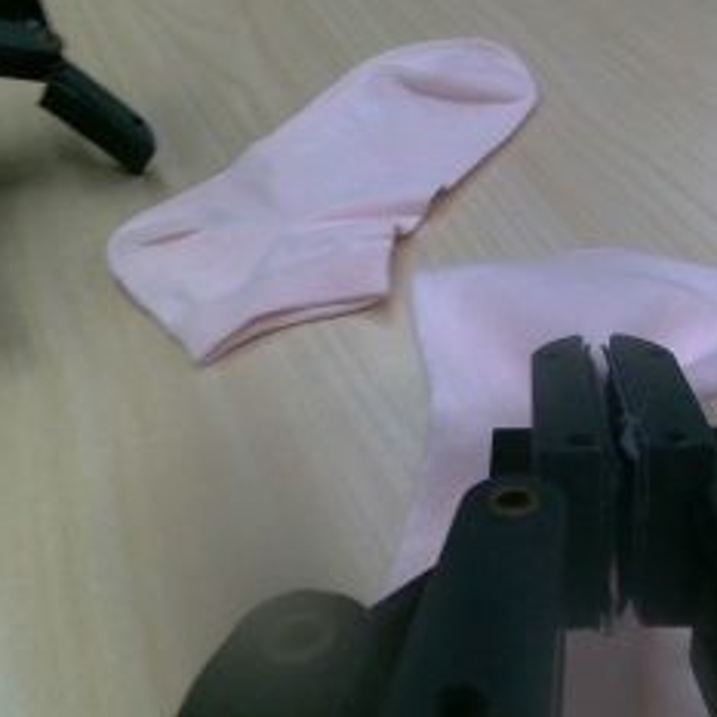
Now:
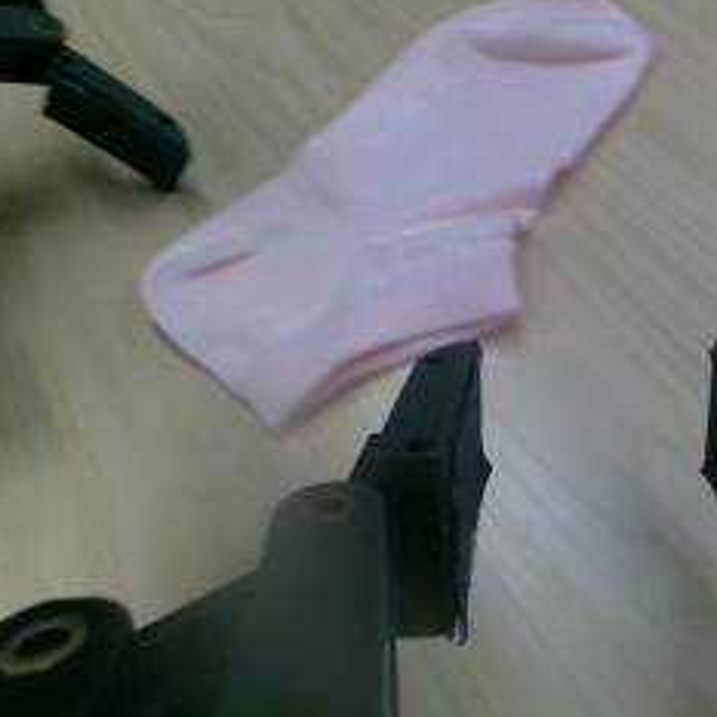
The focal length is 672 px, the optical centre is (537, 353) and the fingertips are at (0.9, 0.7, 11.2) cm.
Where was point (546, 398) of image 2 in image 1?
[398, 357]
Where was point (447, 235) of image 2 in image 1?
[344, 232]
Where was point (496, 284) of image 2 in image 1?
[374, 272]
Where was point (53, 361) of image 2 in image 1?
[33, 298]
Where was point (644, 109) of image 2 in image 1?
[521, 146]
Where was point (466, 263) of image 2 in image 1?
[354, 254]
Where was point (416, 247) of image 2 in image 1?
[321, 239]
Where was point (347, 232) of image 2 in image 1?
[271, 222]
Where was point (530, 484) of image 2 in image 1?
[373, 411]
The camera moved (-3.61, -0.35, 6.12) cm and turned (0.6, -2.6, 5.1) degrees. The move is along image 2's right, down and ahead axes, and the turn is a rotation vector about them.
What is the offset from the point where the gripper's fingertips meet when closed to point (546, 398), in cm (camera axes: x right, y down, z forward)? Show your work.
Same point in image 1: (398, 357)
Lens distortion: small
Without the rotation = (398, 357) rotated by (-0.6, 2.6, -5.1) degrees = (431, 375)
Parallax in x = 431 - 546 = -115 px
Pixels from centre = 431 - 537 = -106 px
Depth = (focal length * move right - pixels from centre * move ahead) / parallax = (672 * (-3.61) - (-106) * 6.12) / (-115) = (-2425.92 - (-648.72)) / (-115) = -1777.2 / (-115) = 15.5 cm
Right of the camera = (x - centre x) * depth / focal length = (546 - 537) * 15.5 / 672 = 0.2 cm
Down from the camera = (y - centre y) * depth / focal length = (398 - 353) * 15.5 / 672 = 1.0 cm
From the fingertips = (right, down, depth) - fingertips = (0.2, 1.0, 15.5) - (0.9, 0.7, 11.2) = (-0.7, 0.3, 4.3) cm
Between the fingers? no
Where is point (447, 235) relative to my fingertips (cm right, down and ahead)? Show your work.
Same point in image 1: (344, 232)
Lens distortion: small
Without the rotation = (344, 232) rotated by (-0.6, 2.6, -5.1) degrees = (367, 257)
Parallax in x = 367 - 447 = -80 px
Pixels from centre = 367 - 537 = -170 px
Depth = (focal length * move right - pixels from centre * move ahead) / parallax = (672 * (-3.61) - (-170) * 6.12) / (-80) = (-2425.92 - (-1040.4)) / (-80) = -1385.52 / (-80) = 17.3 cm
Right of the camera = (x - centre x) * depth / focal length = (447 - 537) * 17.3 / 672 = -2.3 cm
Down from the camera = (y - centre y) * depth / focal length = (235 - 353) * 17.3 / 672 = -3.0 cm
From the fingertips = (right, down, depth) - fingertips = (-2.3, -3.0, 17.3) - (0.9, 0.7, 11.2) = (-3.2, -3.7, 6.1) cm
Between the fingers? no
